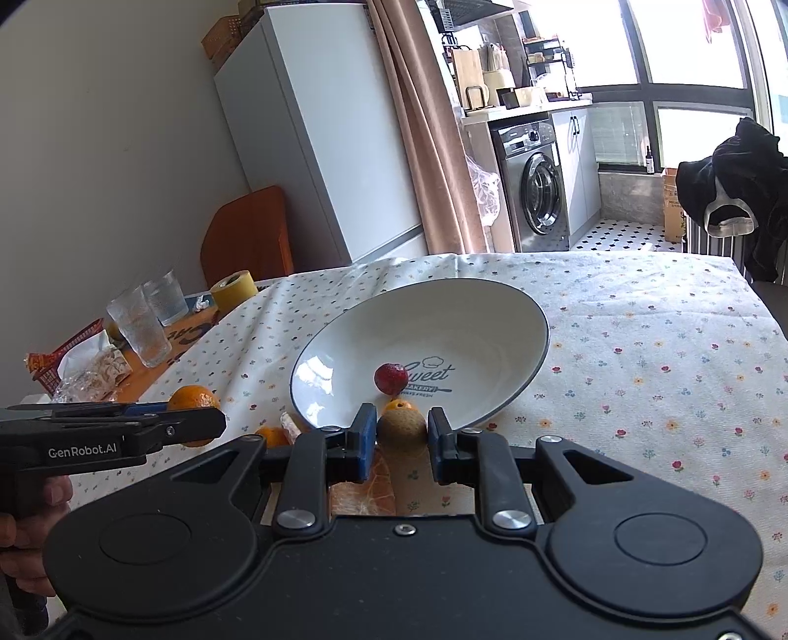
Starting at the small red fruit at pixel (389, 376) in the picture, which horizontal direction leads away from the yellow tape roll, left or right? right
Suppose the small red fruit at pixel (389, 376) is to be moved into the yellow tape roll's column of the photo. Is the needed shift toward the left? yes
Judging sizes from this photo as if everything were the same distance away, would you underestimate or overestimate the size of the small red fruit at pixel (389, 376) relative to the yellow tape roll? overestimate
